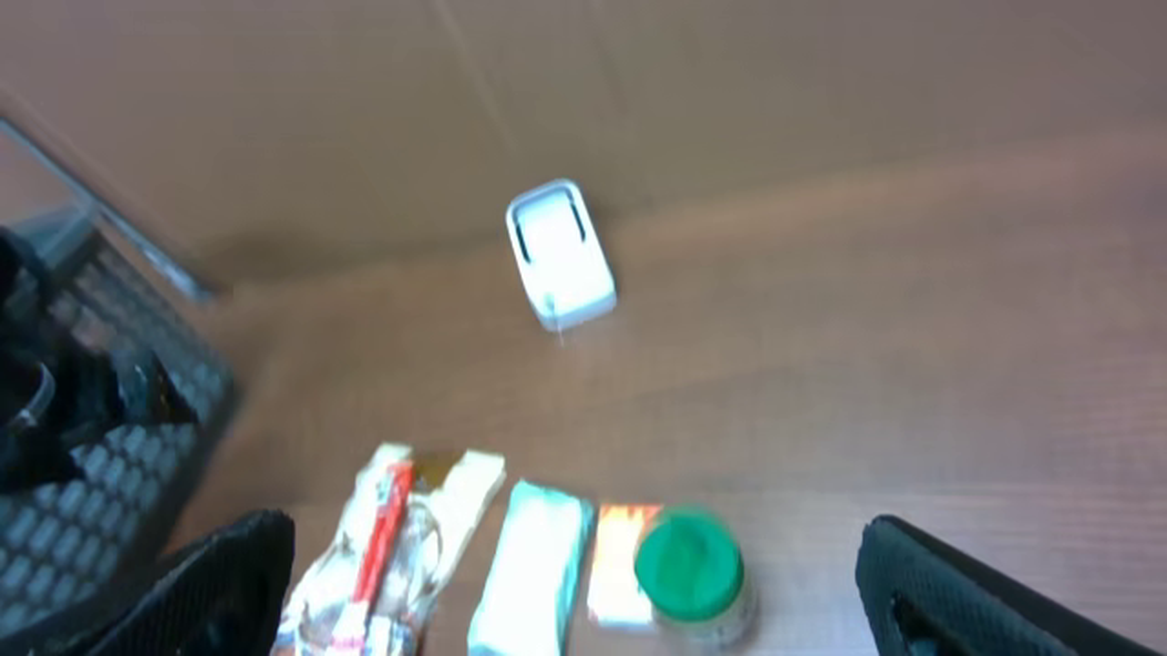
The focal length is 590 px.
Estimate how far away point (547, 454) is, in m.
0.548
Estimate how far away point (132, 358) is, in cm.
48.8
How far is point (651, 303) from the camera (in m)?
0.625
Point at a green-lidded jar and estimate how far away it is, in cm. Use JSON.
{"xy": [690, 565], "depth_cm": 35.7}
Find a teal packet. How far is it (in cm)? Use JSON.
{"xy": [529, 593], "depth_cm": 44.4}
